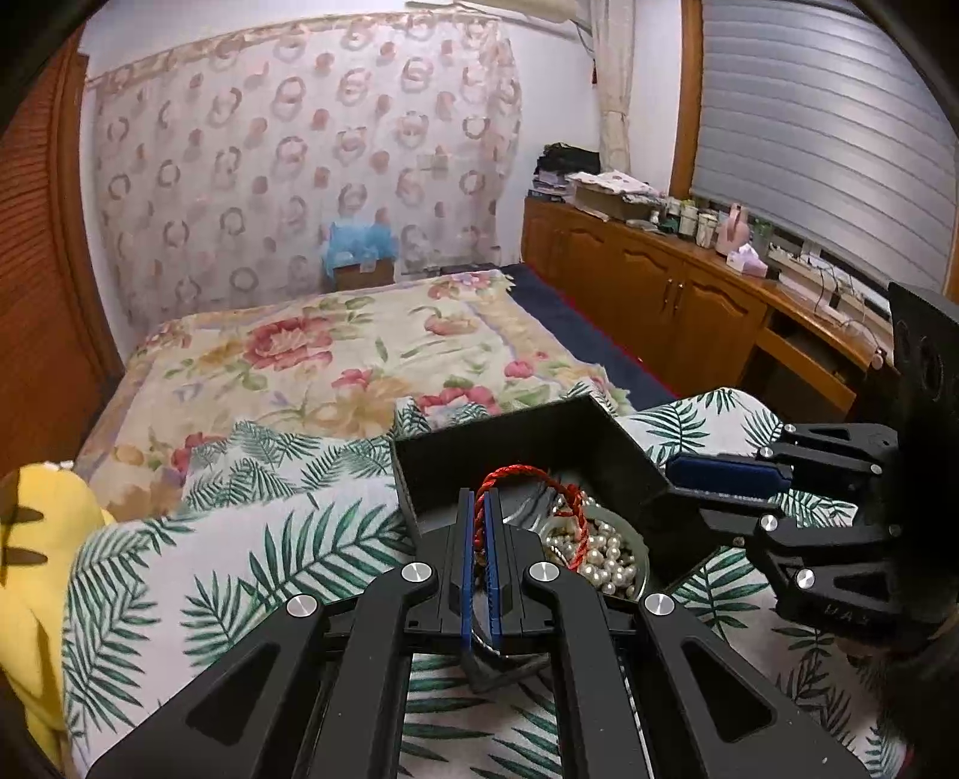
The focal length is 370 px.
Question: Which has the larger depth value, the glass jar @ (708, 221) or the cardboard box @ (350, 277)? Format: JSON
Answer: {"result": "cardboard box"}

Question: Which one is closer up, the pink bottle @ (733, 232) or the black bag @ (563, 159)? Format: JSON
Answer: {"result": "pink bottle"}

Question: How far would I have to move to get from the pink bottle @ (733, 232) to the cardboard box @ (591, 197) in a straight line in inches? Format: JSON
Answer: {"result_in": 27.3}

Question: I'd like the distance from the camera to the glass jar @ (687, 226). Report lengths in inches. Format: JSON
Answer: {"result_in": 53.9}

